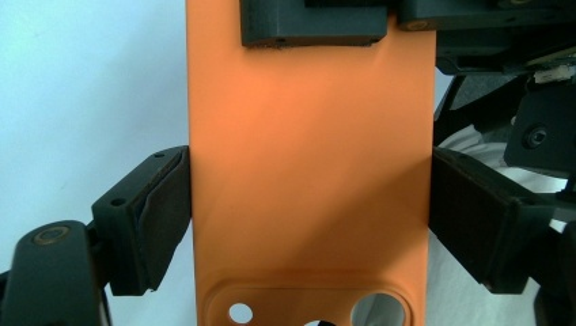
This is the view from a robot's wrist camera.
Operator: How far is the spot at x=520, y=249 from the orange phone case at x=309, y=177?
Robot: About 2.0in.
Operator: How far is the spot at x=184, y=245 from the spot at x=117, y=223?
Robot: About 5.7in.
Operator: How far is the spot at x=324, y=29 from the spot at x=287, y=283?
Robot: About 2.9in.
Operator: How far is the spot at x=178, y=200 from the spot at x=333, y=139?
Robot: About 1.9in.
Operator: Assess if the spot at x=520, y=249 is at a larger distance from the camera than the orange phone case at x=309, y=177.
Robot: No.
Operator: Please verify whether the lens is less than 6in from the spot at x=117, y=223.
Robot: Yes.
